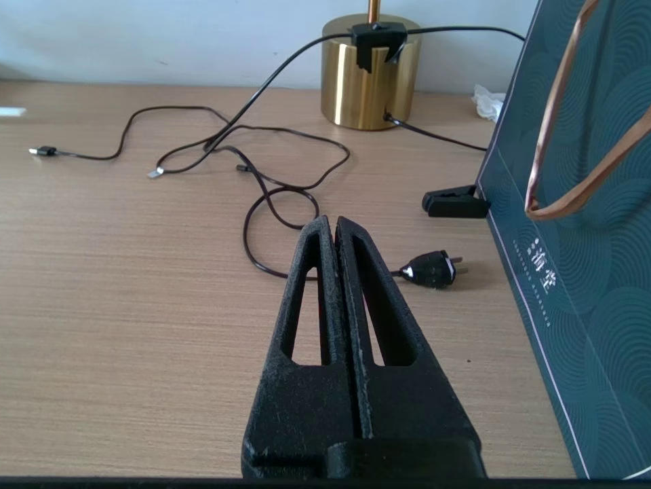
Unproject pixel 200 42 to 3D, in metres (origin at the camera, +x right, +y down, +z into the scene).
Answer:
(-0.176, -0.283, 0.603)

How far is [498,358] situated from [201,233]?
28.2cm

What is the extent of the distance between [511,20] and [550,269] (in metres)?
0.405

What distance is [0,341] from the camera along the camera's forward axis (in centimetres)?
32.6

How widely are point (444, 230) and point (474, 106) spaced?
0.878 ft

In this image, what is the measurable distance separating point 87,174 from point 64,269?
149 mm

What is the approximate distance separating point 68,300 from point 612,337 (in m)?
0.396

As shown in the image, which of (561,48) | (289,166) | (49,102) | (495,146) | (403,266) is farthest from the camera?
(49,102)

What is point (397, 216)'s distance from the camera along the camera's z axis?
0.455m

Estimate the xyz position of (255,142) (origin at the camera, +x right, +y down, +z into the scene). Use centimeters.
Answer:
(-8.7, -12.6, 54.1)

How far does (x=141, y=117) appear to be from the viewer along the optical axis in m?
0.571

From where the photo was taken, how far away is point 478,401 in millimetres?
320

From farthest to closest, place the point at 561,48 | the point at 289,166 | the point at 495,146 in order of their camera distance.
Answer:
the point at 289,166
the point at 495,146
the point at 561,48

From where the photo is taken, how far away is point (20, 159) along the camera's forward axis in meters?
0.493

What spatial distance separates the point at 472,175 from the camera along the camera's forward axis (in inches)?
20.17

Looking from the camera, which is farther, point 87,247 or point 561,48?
point 87,247

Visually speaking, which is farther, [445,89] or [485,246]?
[445,89]

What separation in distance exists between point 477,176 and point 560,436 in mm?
272

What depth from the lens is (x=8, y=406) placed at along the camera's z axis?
291 mm

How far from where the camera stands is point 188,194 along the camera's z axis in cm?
46.4

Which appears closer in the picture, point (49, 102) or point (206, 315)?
point (206, 315)

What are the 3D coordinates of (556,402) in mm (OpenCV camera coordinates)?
(160, 110, 314)

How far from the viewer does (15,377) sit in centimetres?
30.7
